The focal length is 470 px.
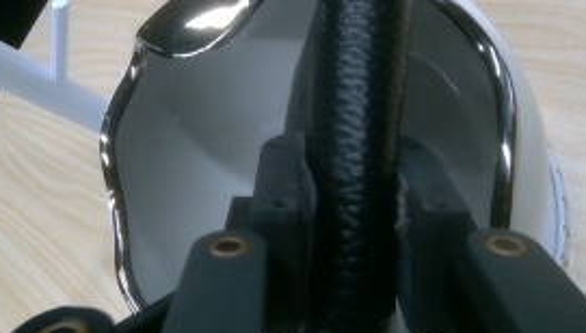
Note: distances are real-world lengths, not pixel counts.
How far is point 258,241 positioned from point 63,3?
6.96 inches

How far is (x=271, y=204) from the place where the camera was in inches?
3.04

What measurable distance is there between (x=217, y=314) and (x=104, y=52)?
37.1cm

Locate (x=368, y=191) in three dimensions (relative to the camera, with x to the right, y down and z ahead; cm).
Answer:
(1.4, 0.4, 8.5)

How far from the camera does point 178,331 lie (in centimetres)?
5.5

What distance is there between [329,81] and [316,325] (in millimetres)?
45

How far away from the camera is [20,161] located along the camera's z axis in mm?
389

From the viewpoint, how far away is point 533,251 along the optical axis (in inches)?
2.68

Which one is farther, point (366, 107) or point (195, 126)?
point (195, 126)

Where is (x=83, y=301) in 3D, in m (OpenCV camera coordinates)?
(-0.128, 0.082, 0.291)

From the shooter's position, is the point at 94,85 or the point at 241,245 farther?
the point at 94,85

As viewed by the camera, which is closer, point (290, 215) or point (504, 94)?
point (290, 215)

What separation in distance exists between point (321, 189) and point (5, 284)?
339mm

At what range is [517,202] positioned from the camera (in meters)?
0.103

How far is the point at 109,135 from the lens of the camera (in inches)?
6.08

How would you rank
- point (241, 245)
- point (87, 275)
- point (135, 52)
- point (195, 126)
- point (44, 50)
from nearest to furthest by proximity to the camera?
point (241, 245), point (135, 52), point (195, 126), point (87, 275), point (44, 50)

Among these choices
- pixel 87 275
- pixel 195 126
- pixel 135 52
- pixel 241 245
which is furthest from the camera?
pixel 87 275

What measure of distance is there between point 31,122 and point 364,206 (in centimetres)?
40.1

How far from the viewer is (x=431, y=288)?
7.7 centimetres

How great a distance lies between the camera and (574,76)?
0.187 metres

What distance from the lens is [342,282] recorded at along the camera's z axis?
0.277 feet

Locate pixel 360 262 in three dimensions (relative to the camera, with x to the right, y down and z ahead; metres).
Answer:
(0.012, 0.017, 0.084)
